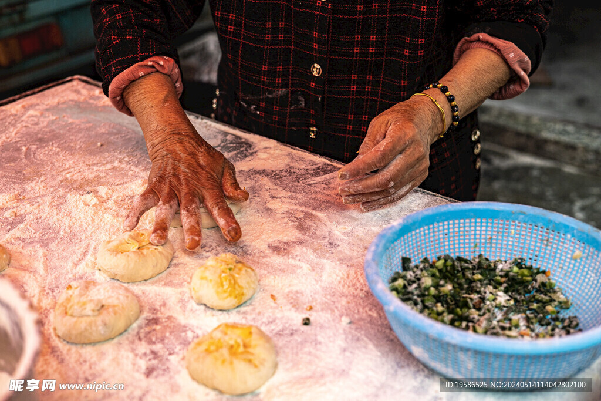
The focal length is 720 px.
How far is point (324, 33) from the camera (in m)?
0.934
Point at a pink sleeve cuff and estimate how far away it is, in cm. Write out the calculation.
Position in the image: (509, 58)
Endpoints: (470, 36), (529, 86)
Size in pixels = √((529 - 470)² + (86 - 36)²) = 77 px
Real size ≈ 10.1 cm
Distance from the camera = focal length × real size / size in pixels = 720 × 10.1 / 77 = 94.4 cm
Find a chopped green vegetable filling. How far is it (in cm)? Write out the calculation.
Position in the image: (486, 296)
Endpoints: (391, 277), (576, 317)
Size in pixels = √((576 - 391)² + (317 - 277)²) = 189 px
Real size ≈ 18.7 cm
Distance from the camera = focal length × real size / size in pixels = 720 × 18.7 / 189 = 71.2 cm
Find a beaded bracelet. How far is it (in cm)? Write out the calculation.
Position in the image: (451, 103)
Endpoints: (437, 82), (457, 125)
Size in pixels = √((457 - 437)² + (125 - 82)²) = 47 px
Real size ≈ 6.0 cm
Distance from the camera = focal length × real size / size in pixels = 720 × 6.0 / 47 = 91.9 cm
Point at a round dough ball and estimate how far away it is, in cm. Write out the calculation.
Position in the image: (232, 359)
Endpoints: (185, 361), (274, 356)
Size in pixels = √((274 - 185)² + (361 - 356)²) = 89 px
Real size ≈ 8.4 cm
Distance from the camera = focal length × real size / size in pixels = 720 × 8.4 / 89 = 68.0 cm
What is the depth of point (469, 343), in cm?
62.2
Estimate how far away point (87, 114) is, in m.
1.120
